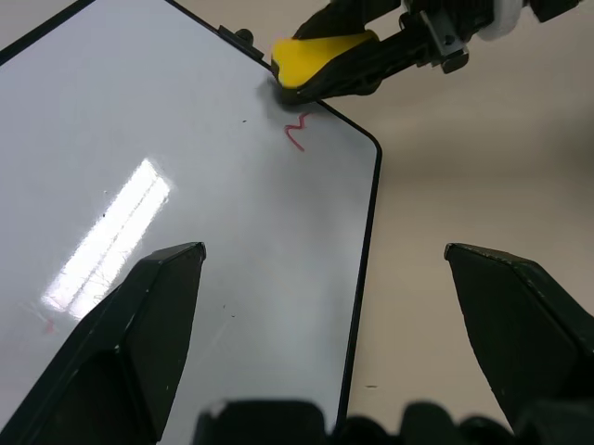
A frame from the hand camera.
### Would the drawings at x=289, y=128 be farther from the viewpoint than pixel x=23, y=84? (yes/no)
Yes.

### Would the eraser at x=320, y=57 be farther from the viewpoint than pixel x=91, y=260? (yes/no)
Yes.

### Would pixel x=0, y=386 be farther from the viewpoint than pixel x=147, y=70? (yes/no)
No.

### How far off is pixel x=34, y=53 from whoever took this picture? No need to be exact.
Estimated at 0.16 m.

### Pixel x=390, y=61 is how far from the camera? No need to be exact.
About 0.19 m.

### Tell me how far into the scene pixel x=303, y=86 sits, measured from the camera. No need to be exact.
That's 0.20 m.

